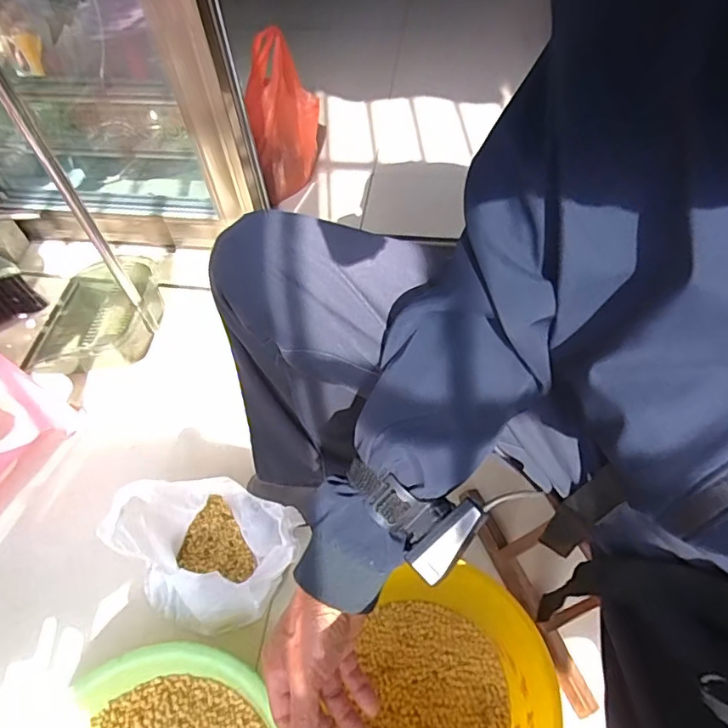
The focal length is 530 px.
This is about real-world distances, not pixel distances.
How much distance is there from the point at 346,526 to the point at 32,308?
0.98 meters

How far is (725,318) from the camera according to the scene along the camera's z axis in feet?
0.73

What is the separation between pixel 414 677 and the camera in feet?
2.20

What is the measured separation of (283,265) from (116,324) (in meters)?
0.68

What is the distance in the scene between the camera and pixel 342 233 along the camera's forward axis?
0.48 m

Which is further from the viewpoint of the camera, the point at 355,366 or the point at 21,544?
the point at 21,544

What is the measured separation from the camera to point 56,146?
3.172 feet

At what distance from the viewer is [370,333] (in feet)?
1.52

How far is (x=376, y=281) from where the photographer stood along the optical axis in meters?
0.46

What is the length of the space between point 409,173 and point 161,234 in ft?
1.92

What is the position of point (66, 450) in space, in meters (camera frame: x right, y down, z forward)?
(-0.511, 0.147, 0.905)

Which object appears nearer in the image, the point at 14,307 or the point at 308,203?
the point at 14,307

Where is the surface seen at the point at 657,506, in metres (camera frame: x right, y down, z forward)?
(0.156, 0.075, 0.281)

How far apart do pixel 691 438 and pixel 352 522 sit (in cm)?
23.5

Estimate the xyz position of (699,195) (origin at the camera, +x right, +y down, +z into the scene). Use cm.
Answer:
(13.8, -7.0, 21.5)

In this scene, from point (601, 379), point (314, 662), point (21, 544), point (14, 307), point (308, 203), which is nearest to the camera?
point (601, 379)

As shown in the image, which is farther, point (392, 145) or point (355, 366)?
point (392, 145)

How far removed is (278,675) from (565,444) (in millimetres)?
299

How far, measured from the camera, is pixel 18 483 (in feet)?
2.83

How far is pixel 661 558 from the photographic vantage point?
380mm

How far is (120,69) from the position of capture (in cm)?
118.6

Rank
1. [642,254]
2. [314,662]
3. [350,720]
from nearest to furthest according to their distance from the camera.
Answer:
[642,254] → [314,662] → [350,720]

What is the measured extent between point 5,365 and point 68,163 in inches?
23.75
